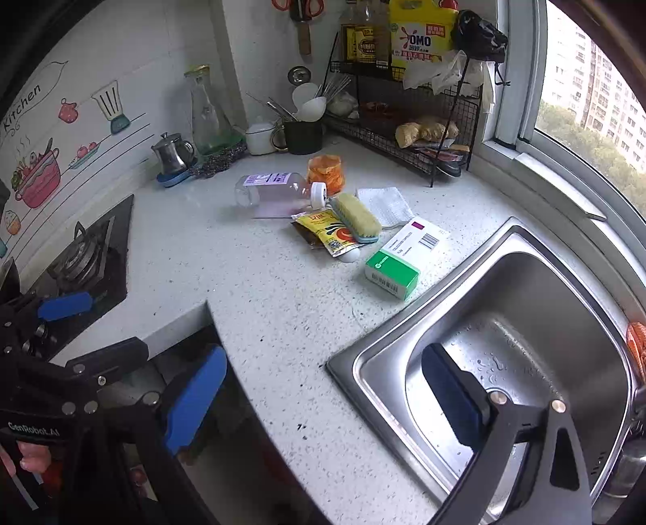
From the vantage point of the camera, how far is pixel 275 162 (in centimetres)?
47.2

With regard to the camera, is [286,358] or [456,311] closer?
[286,358]

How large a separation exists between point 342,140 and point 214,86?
1.147 feet

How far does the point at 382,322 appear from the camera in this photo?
0.240 metres

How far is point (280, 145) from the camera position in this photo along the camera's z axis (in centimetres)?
48.5

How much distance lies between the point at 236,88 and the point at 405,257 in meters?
0.548

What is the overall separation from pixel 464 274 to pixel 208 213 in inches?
16.12

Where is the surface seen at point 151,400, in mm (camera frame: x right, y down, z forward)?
(-64, 46, 64)

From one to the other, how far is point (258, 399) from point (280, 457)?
6.0 centimetres

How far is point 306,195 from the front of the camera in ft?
1.049

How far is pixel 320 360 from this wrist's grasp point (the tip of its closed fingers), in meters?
0.102

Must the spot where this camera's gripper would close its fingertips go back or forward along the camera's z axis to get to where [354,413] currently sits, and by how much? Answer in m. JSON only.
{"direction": "forward", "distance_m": 0.056}

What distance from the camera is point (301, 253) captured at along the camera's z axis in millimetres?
306

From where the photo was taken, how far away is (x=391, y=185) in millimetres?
383

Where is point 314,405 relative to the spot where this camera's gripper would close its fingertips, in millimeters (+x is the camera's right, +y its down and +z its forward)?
(-9, 79, 65)

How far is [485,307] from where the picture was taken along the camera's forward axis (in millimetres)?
383

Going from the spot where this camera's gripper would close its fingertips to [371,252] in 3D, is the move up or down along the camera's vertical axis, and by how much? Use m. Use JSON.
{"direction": "up", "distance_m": 0.064}

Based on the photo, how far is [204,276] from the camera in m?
0.298

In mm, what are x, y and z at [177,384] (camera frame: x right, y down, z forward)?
(-57, 43, 76)

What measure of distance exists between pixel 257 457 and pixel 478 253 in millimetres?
1003

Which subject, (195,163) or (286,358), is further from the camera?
(195,163)

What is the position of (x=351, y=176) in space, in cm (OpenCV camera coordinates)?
(5.0, -17.5, 40.8)

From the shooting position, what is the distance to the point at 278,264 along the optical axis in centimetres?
29.8

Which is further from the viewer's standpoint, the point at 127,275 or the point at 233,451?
the point at 233,451

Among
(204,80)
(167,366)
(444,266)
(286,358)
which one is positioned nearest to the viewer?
(286,358)

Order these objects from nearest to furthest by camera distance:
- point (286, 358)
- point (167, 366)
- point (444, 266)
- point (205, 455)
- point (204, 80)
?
1. point (286, 358)
2. point (444, 266)
3. point (204, 80)
4. point (167, 366)
5. point (205, 455)

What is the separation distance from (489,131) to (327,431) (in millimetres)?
574
